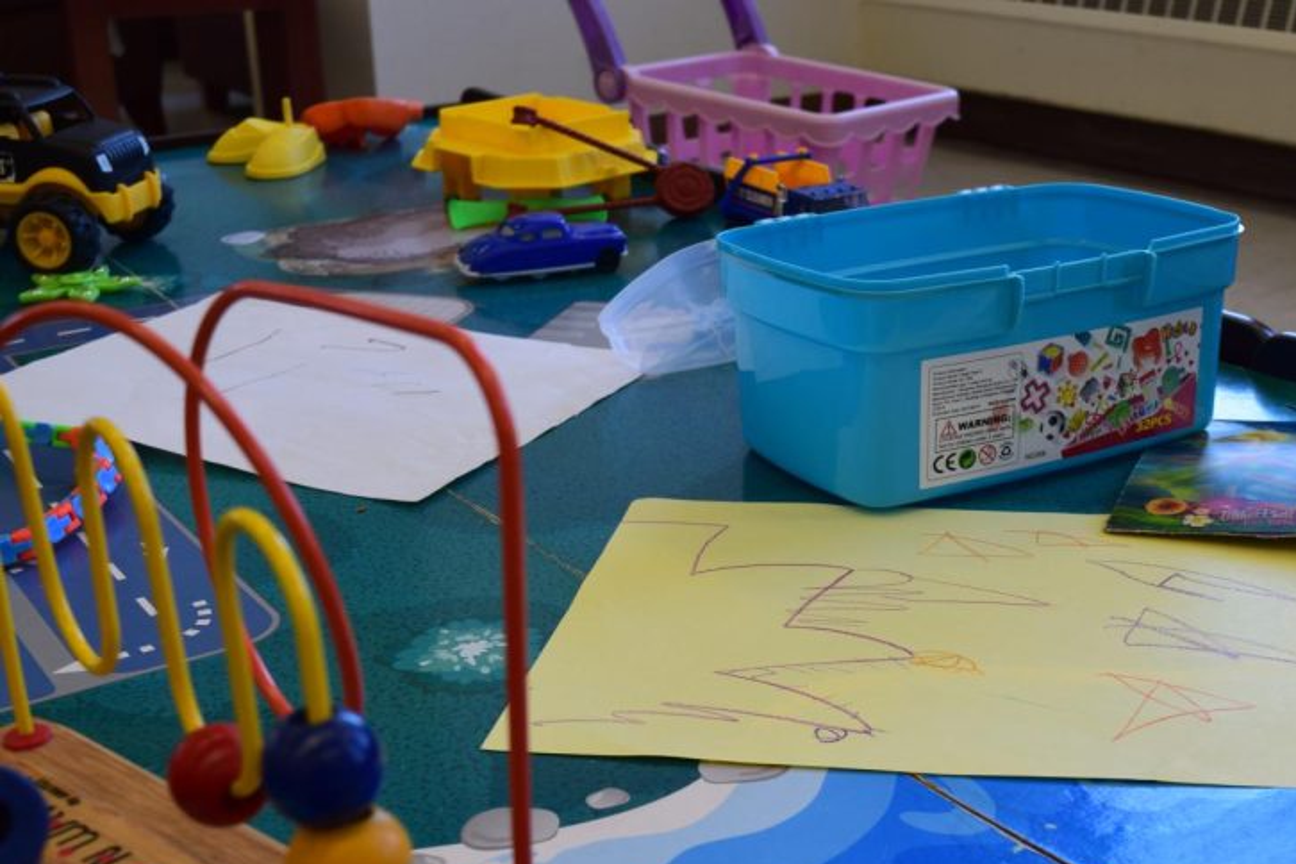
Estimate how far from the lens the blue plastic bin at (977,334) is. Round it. approximately 38 in
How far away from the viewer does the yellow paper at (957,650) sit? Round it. approximately 35 in
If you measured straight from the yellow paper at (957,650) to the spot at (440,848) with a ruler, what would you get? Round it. approximately 8 in
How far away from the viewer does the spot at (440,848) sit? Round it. approximately 31 in
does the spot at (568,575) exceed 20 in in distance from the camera yes
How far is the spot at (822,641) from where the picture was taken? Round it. approximately 35 in
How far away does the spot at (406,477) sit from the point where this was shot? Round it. approximately 40 in
